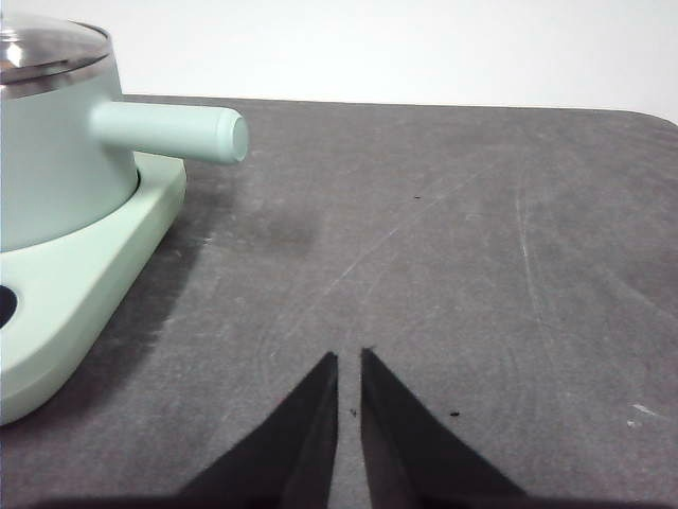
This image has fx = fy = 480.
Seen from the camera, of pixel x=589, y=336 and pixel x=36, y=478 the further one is pixel x=589, y=336.
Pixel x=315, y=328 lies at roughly 299 mm from the camera.
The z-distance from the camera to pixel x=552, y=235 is 402 mm.
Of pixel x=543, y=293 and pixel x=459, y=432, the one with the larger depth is pixel x=543, y=293.
